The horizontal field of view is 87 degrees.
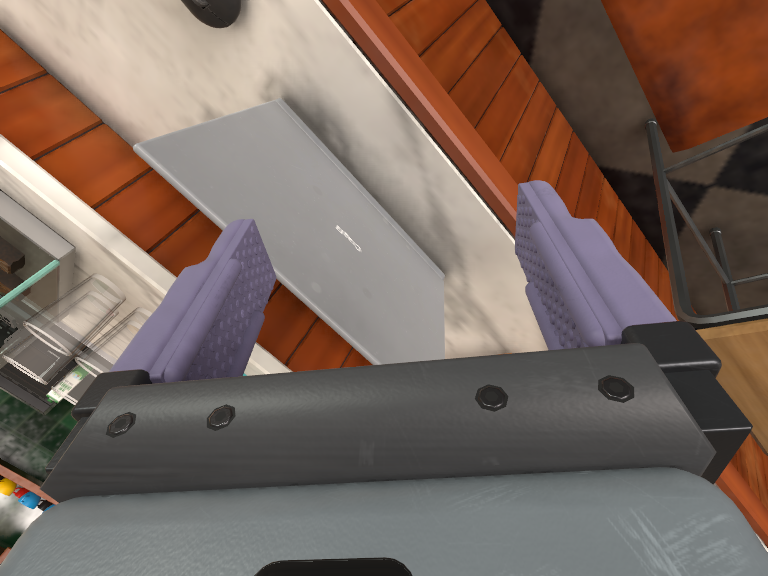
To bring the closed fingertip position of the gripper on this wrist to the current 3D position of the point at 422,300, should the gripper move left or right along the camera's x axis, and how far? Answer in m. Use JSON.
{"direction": "right", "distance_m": 0.039}

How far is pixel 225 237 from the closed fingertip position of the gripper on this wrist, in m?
0.057

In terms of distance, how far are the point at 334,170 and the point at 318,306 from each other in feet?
0.695

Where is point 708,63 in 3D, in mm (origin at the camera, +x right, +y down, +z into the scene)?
(311, -215, 386)

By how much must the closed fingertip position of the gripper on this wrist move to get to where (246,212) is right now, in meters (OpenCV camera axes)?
(-0.093, -0.030, 0.116)

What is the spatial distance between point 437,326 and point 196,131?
26.7 centimetres

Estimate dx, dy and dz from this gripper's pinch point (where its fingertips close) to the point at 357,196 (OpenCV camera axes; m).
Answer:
(-0.030, -0.080, 0.287)

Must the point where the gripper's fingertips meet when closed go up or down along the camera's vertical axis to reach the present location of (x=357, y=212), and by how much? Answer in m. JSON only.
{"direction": "up", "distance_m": 0.057}

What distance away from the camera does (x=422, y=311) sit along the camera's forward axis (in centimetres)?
39.7

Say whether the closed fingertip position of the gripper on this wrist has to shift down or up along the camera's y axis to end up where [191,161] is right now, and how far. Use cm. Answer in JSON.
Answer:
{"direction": "up", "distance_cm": 6.0}

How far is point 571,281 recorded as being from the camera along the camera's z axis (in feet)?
0.310

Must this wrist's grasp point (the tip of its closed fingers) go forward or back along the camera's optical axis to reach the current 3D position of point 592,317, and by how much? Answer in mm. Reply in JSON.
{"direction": "back", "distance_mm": 68}

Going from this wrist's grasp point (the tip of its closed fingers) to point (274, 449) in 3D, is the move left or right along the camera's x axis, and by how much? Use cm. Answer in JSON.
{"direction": "left", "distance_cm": 1.7}

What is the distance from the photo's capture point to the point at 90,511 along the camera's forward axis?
56 millimetres

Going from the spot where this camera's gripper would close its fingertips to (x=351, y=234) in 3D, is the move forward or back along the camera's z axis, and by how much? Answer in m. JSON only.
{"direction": "forward", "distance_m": 0.221}

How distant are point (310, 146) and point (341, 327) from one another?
229mm

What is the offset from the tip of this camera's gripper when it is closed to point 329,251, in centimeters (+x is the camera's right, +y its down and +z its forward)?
(-4.5, -0.9, 17.2)

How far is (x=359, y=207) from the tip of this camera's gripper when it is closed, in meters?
0.282

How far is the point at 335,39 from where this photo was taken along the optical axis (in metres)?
0.360

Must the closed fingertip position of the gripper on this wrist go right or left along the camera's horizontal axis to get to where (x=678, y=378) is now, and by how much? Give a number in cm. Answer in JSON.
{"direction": "right", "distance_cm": 5.0}
